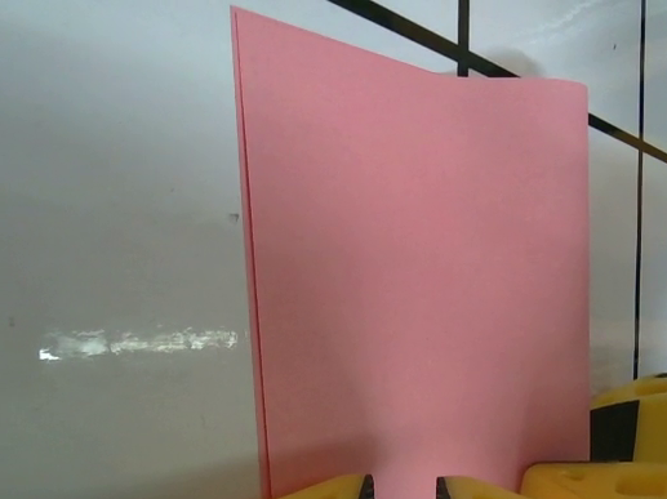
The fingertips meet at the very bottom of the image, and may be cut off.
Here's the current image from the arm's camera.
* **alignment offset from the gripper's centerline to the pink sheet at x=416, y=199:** 2 mm to the right; 46 mm up.
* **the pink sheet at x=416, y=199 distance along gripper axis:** 38 mm.
